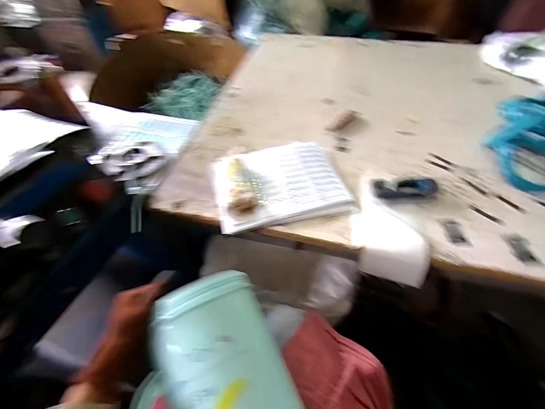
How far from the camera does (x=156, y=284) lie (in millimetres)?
335

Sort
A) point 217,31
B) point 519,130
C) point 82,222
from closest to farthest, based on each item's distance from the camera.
1. point 82,222
2. point 519,130
3. point 217,31

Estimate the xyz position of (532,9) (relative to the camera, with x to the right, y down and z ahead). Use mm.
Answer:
(1099, -824, 1089)

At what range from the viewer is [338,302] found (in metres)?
0.604

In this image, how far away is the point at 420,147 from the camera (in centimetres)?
64.3

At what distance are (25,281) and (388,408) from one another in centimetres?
60.2

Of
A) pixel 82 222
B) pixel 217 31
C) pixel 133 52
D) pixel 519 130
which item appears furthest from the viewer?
pixel 217 31

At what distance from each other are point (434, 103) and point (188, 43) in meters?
1.002

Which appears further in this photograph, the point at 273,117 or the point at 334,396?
the point at 273,117

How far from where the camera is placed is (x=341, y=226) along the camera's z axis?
0.495 m

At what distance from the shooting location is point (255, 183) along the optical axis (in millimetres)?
537

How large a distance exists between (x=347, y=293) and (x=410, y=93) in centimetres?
65.9

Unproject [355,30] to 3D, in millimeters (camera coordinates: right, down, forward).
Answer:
(481, -1004, 1490)

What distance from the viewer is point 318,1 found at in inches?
46.43

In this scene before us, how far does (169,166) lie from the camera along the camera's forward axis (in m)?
0.611

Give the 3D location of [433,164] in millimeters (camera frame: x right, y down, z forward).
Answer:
(376, -92, 603)

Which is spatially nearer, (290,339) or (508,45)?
(290,339)

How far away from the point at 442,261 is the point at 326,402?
292 millimetres

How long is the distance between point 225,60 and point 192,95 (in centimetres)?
22.0

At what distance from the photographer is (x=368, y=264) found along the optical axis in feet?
1.538

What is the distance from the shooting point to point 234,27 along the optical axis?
1.278 m

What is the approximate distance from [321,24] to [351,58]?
1.358ft

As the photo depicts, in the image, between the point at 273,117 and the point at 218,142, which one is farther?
the point at 273,117
